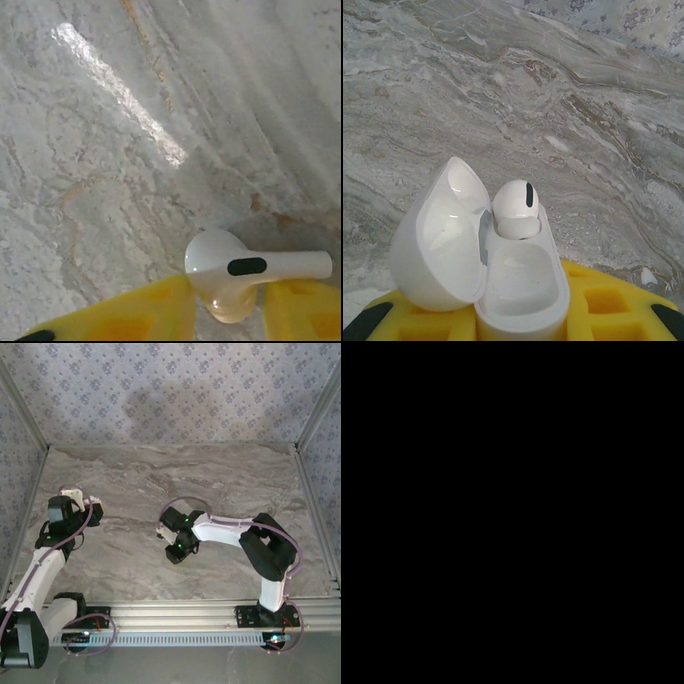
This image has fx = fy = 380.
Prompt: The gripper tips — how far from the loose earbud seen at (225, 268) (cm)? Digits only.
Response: 1.2

